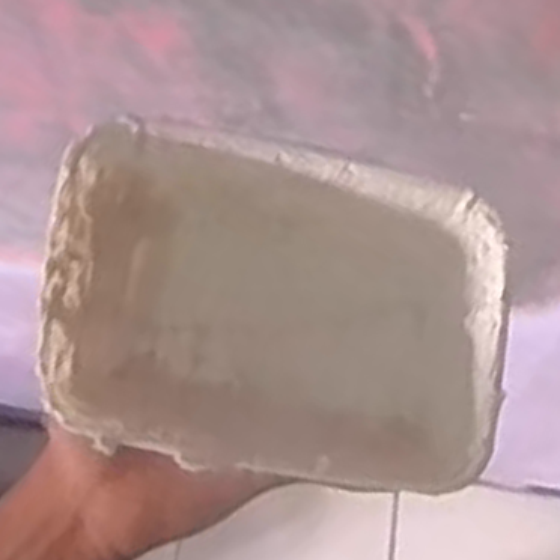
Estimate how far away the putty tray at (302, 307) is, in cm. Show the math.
Edge pixels: (38, 307), (508, 307)
Physical span ≈ 18.6 cm
Apparent span = 508 − 38 = 470 px
Focal length ≈ 1170 px
Depth = focal length × physical span ÷ apparent span = 1170 × 18.6 ÷ 470 = 46.3 cm
